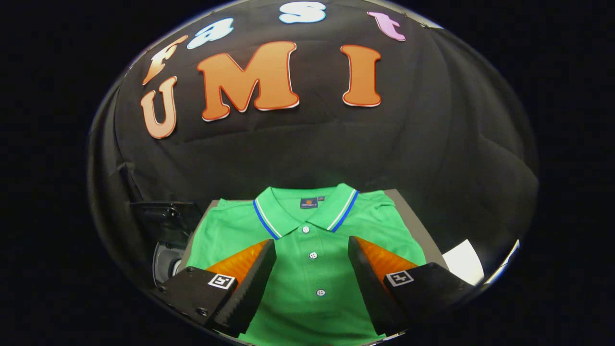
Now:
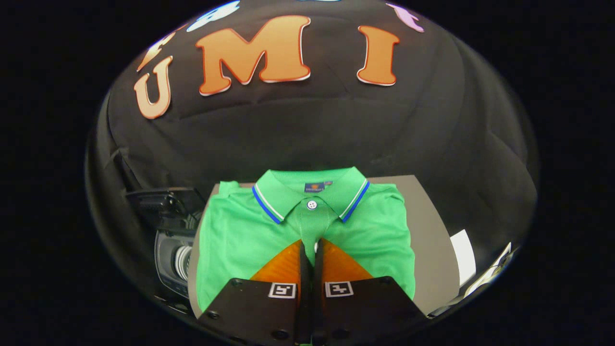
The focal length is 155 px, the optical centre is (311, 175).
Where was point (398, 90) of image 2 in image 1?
[384, 109]
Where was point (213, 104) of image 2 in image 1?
[214, 130]
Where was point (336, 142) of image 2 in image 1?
[329, 165]
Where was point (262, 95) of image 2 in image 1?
[258, 123]
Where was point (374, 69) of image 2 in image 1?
[358, 91]
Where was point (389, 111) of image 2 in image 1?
[377, 131]
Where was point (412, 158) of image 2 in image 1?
[406, 175]
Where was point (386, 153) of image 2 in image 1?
[379, 172]
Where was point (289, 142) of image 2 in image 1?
[285, 166]
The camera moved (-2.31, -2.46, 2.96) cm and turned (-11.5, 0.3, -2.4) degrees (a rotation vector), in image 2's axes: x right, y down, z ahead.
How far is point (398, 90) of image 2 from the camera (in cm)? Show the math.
Match in image 1: (384, 109)
Lens distortion: too large to triangulate
Estimated depth ≈ 42.7 cm
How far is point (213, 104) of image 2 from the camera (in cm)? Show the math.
Match in image 1: (214, 130)
Lens distortion: too large to triangulate
Estimated depth ≈ 40.5 cm
